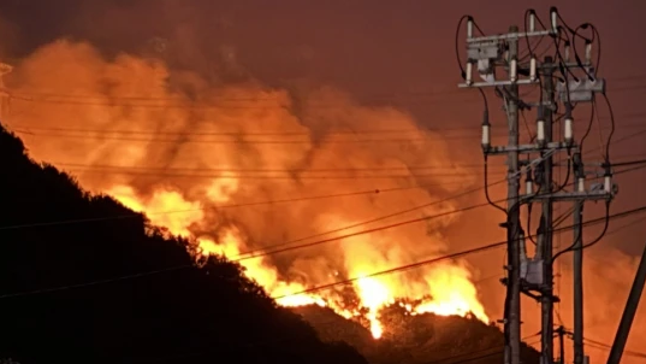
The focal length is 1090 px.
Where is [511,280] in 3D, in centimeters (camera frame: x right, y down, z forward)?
(454, 235, 2630)

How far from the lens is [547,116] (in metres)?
29.4

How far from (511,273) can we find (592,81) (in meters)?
6.01

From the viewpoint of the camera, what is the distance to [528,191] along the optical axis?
27812 mm

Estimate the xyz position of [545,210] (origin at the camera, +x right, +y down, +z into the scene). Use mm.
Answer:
(5798, 736, 28527)

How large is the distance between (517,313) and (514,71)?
5978 mm

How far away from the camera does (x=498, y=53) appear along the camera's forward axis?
28070 millimetres

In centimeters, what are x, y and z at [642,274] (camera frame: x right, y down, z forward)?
(799, 230, 2738)

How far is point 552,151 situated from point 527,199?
1.53 metres

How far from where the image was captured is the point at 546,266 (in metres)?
27.7

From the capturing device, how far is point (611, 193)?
2803 centimetres

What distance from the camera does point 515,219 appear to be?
26.7 m

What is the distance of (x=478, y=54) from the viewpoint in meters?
28.0

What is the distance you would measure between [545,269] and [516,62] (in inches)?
207

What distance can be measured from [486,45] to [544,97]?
2.57 metres

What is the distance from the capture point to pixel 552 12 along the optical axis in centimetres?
2799

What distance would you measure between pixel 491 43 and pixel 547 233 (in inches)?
199

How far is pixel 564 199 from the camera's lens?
91.8 ft
